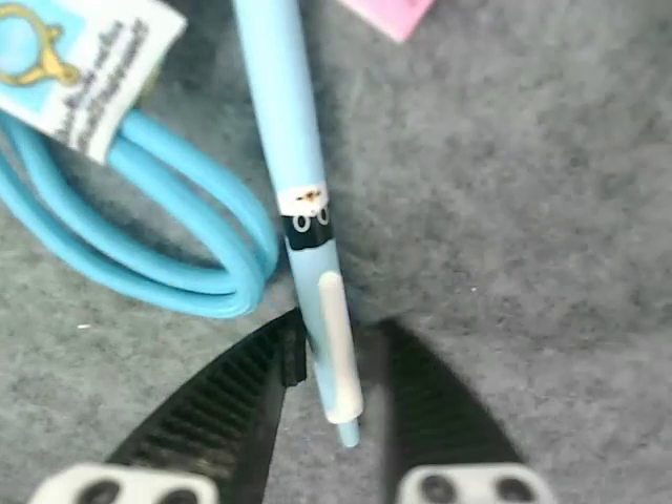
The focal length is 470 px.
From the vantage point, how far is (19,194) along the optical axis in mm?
101

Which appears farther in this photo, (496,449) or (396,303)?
(396,303)

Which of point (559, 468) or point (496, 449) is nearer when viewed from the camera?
point (496, 449)

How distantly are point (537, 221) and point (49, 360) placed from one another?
13.0 centimetres

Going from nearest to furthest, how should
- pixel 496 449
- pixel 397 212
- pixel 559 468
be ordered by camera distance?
pixel 496 449 → pixel 397 212 → pixel 559 468

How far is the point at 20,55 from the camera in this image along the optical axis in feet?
0.250

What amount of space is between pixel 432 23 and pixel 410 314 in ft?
0.212

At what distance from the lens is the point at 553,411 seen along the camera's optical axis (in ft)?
0.426

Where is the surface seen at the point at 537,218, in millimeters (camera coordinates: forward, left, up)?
(105, -42, 7)

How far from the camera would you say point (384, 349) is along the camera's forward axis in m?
0.115

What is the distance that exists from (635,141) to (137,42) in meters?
0.095

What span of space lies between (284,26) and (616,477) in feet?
0.498

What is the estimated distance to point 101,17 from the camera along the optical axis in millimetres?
75

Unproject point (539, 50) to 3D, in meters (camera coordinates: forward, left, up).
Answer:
(0.089, -0.036, 0.038)

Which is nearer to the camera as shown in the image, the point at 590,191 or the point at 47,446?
the point at 590,191

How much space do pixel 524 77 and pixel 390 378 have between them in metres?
0.067

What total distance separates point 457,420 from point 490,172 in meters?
0.051

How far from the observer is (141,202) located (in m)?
0.106

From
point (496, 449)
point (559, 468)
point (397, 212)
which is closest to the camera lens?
point (496, 449)

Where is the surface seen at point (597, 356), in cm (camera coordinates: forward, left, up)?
(12.1, -6.4, -2.6)

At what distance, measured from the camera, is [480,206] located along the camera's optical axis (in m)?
0.104

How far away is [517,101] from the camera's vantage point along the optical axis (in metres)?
0.094

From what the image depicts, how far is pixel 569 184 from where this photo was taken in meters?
0.101
